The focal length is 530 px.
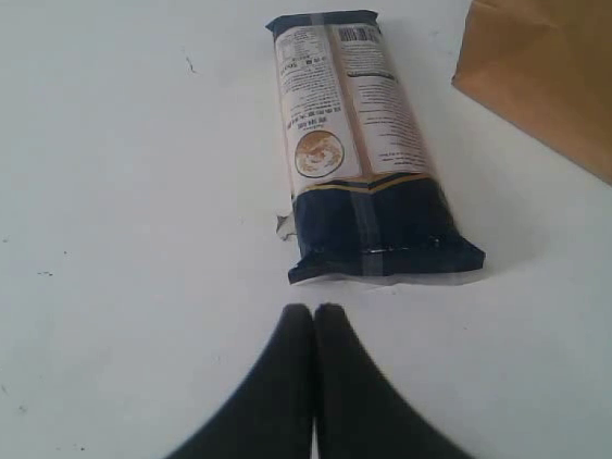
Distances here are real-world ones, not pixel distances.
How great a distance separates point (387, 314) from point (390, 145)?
104 mm

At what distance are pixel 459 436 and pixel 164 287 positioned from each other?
0.541 feet

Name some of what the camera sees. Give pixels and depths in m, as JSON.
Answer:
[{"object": "bag", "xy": [567, 52], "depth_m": 0.318}, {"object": "packet", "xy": [356, 149], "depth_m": 0.317}]

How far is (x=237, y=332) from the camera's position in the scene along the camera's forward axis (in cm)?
27.3

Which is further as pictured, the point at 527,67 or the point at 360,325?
the point at 527,67

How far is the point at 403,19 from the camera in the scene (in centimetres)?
48.5

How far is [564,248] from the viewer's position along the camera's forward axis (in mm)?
298

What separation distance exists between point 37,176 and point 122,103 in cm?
9.0

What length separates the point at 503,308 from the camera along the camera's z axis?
0.274 metres

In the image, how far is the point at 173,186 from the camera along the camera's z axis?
1.150 feet

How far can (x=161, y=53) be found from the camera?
1.530ft

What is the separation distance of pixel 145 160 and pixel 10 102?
15.0 cm

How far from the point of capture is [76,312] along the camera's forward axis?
0.946 ft

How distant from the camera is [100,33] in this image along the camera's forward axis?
1.632ft

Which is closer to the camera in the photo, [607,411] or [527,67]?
[607,411]

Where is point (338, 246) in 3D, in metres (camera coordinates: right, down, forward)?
(0.017, 0.009, 0.273)

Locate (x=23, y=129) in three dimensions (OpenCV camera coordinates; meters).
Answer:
(-0.214, -0.075, 0.404)

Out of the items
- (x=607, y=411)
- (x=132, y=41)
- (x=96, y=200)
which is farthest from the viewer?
(x=132, y=41)
